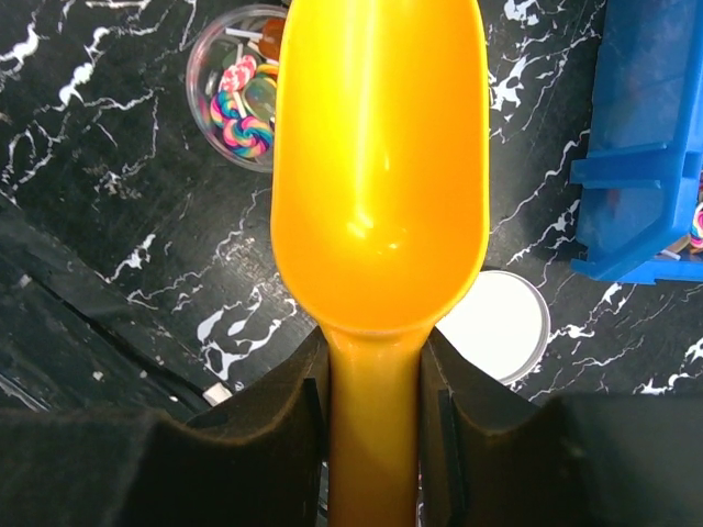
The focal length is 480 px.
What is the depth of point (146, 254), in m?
0.311
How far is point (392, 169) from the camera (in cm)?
14.7
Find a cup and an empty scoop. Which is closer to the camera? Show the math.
Cup: pixel (234, 66), depth ≈ 27.0 cm
Empty scoop: pixel (378, 165), depth ≈ 14.7 cm
Comparison: 14.7 < 27.0
Answer: empty scoop
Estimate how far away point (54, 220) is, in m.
0.302
